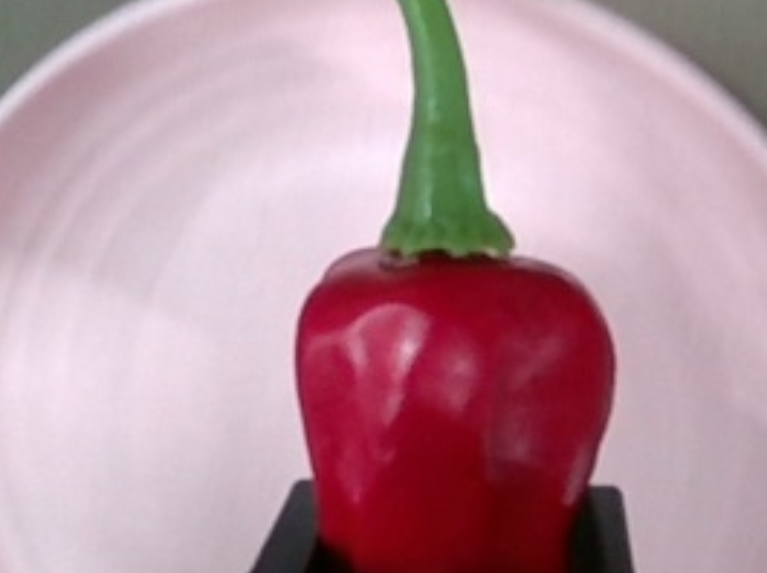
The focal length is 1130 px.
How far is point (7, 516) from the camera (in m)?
0.237
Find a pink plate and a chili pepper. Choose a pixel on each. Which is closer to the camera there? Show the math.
Pink plate: pixel (88, 447), depth ≈ 23.6 cm
Chili pepper: pixel (452, 357), depth ≈ 12.3 cm
Depths: 12.3 < 23.6
Answer: chili pepper
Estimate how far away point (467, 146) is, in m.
0.138
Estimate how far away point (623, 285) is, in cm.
22.0
